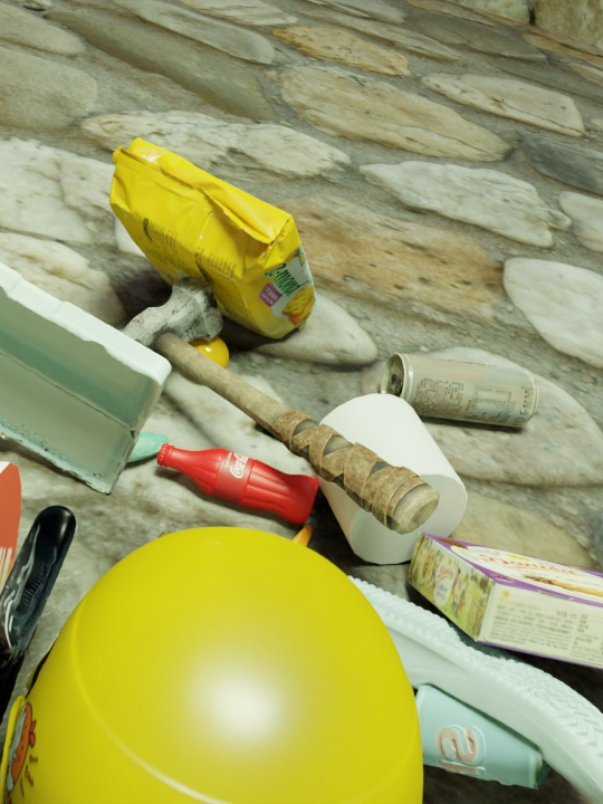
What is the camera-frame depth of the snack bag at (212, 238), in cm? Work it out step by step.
Opposite edges: (110, 188), (314, 296)
Real span across the line of sight ≈ 20.0 cm
Apparent span = √((314 − 110)² + (296 − 188)²) = 231 px
Focal length ≈ 1020 px
Depth = focal length × real span / apparent span = 1020 × 20.0 / 231 = 88.3 cm
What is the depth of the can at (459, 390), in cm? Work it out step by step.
Opposite edges: (381, 380), (538, 402)
Real span across the line of sight ≈ 14.3 cm
Apparent span = √((538 − 381)² + (402 − 380)²) = 159 px
Depth = focal length × real span / apparent span = 1020 × 14.3 / 159 = 91.7 cm
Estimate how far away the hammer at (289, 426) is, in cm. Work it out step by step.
Opposite edges: (160, 305), (436, 509)
Real span across the line of sight ≈ 25.1 cm
Apparent span = √((436 − 160)² + (509 − 305)²) = 343 px
Depth = focal length × real span / apparent span = 1020 × 25.1 / 343 = 74.6 cm
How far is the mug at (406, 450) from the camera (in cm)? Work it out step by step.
Opposite edges: (323, 418), (410, 559)
Real span across the line of sight ≈ 12.4 cm
Apparent span = √((410 − 323)² + (559 − 418)²) = 166 px
Depth = focal length × real span / apparent span = 1020 × 12.4 / 166 = 76.2 cm
